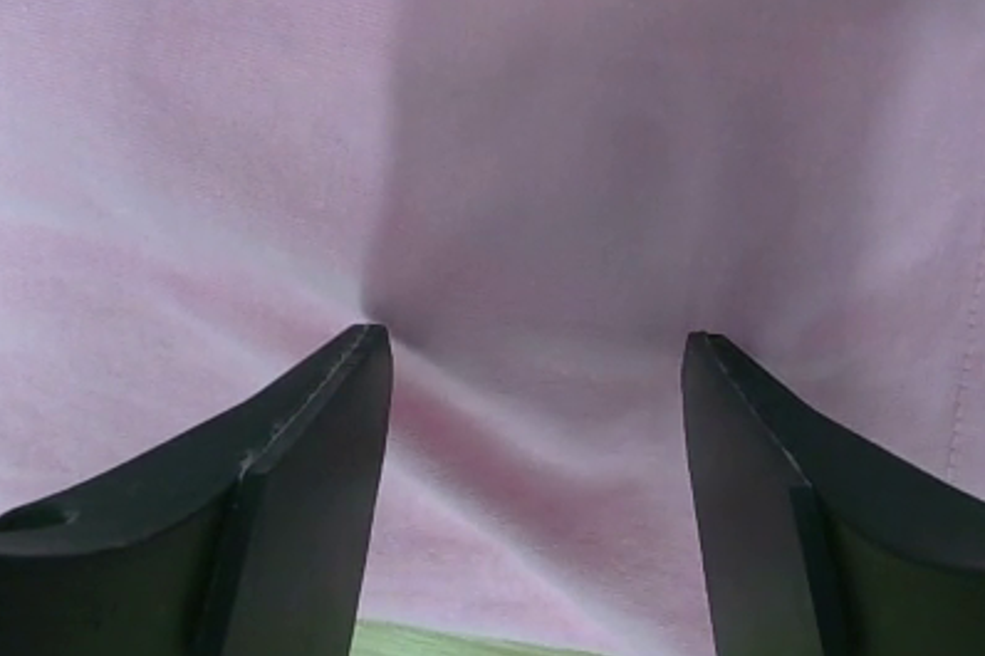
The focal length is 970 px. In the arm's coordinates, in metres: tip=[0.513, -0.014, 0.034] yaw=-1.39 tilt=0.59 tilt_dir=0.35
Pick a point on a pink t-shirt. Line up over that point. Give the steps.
Pink t-shirt: at (498, 13)
Spot straight below the gripper: (538, 325)
Offset right in the picture ≈ -0.006 m
Offset up in the picture ≈ 0.050 m
Picture right, in the arm's axes = (cos(yaw), sin(yaw)) = (cos(-1.39), sin(-1.39)) = (0.180, -0.984)
Picture up, in the arm's axes = (-sin(yaw), cos(yaw)) = (0.984, 0.180)
Move = offset right · picture right + offset up · picture up = -0.006 · (0.180, -0.984) + 0.050 · (0.984, 0.180) = (0.048, 0.015) m
New position = tip + move = (0.513, -0.014) + (0.048, 0.015) = (0.561, 0.001) m
Length of the move = √(0.048² + 0.015²) = 0.050 m
Lined up before the move (within 0.02 m)? 0.050 ≥ 0.02, so no
